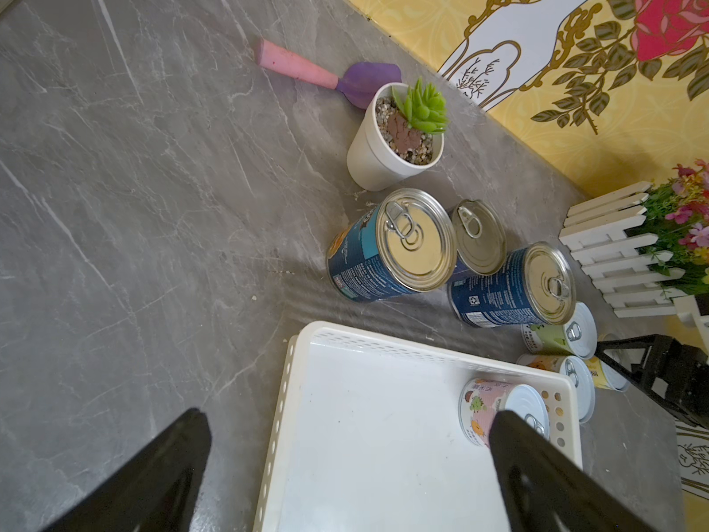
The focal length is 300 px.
i need the depth for the point at x=190, y=259
A rough figure will do. 27 cm
Depth of the point at x=153, y=72 from the viewer? A rough figure will do. 28 cm
Which is the closer of the two, the point at x=2, y=358 or the point at x=303, y=80? The point at x=2, y=358
Give me the depth of the point at x=547, y=96. A rough figure will do. 51 cm
